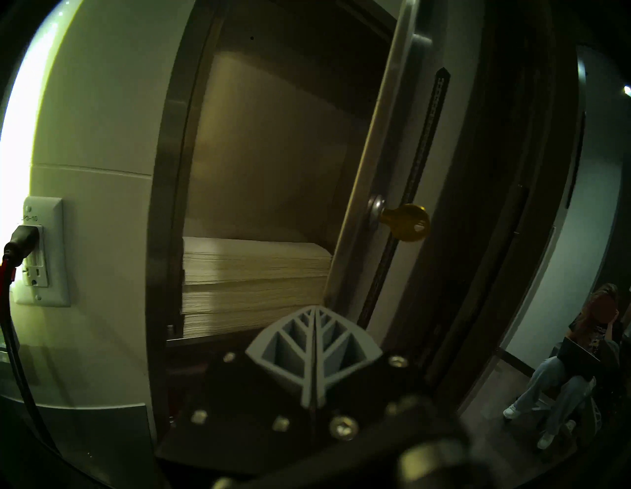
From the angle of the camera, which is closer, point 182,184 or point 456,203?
point 182,184

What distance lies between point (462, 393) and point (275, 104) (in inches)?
23.48

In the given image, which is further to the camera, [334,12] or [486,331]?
[486,331]

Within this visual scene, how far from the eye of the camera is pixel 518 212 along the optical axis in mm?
384

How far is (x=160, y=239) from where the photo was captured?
0.245m

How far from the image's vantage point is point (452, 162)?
50.9cm

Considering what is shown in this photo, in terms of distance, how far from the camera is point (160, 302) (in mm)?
268

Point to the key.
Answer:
(405,222)

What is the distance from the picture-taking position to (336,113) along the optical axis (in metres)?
0.404

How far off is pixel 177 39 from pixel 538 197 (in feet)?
1.698

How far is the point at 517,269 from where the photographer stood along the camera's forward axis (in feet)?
1.130

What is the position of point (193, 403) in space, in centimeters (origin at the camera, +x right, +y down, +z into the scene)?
(-3.3, 4.3, 5.9)

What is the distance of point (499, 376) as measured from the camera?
6.294ft

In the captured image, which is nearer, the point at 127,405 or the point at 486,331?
the point at 127,405

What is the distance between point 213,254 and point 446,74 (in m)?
0.516

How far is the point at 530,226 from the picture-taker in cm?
33.2

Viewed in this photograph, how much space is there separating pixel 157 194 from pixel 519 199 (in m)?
0.553

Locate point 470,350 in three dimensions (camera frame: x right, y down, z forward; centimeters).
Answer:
(28.8, 19.4, 40.6)
